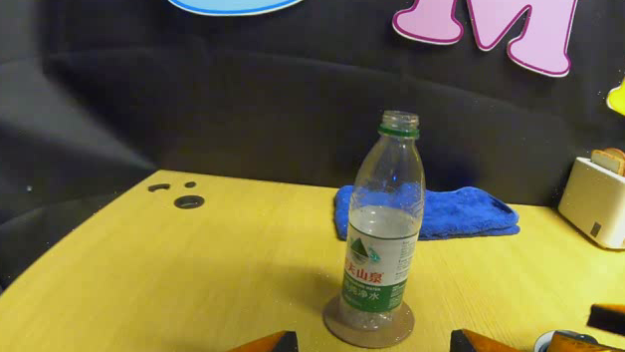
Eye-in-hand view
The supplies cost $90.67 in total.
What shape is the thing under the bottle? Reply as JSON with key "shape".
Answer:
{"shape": "round"}
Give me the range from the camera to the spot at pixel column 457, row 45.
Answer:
around 45.6 cm
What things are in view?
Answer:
A plastic bottle on a round coaster, a blue cloth, a white toaster with bread, and a yellowish table in front of a dark backdrop with colourful cutouts.
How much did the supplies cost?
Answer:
$90.67 in total
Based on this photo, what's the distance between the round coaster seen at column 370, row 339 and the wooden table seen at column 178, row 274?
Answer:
around 23.8 cm
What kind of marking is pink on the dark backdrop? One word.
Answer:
Letters
